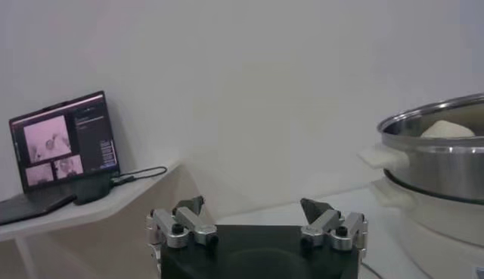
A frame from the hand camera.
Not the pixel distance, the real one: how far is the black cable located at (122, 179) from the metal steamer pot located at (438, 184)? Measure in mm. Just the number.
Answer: 627
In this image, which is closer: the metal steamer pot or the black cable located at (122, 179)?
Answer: metal steamer pot
